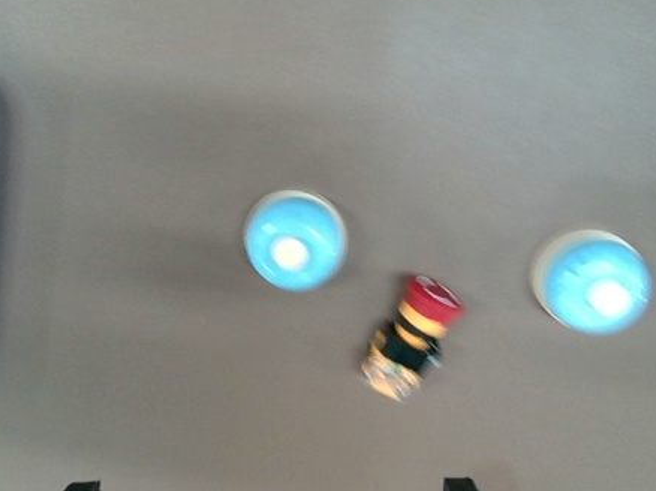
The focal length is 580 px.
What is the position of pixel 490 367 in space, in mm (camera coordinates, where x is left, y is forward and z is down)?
(-112, 400, 85)

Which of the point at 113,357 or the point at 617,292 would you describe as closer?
the point at 617,292

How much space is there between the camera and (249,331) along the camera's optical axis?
0.404 meters

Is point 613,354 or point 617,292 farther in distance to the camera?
point 613,354

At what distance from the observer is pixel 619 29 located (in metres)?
0.342

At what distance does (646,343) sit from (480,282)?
0.120m

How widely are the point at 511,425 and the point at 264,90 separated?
0.937 feet

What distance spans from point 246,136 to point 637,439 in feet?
1.120

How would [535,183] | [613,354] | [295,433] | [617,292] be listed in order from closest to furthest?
1. [617,292]
2. [535,183]
3. [613,354]
4. [295,433]

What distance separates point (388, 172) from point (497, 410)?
18.6 cm

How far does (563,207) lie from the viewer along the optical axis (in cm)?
37.0

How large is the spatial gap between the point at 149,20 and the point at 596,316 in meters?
0.323

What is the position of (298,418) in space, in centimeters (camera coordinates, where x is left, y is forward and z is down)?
(2.2, 41.9, 12.7)

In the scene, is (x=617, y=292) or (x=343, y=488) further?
(x=343, y=488)

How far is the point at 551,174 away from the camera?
0.365m

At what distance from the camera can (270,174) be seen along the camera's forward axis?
376 mm

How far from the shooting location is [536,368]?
398 millimetres

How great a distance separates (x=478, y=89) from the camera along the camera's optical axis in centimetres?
35.6

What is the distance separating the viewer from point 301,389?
41.3cm

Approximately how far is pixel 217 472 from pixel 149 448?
56mm

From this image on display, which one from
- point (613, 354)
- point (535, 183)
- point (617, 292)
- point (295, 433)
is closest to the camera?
point (617, 292)

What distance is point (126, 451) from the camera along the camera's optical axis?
17.16 inches

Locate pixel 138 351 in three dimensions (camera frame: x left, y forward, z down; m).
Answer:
(0.138, 0.413, 0.077)
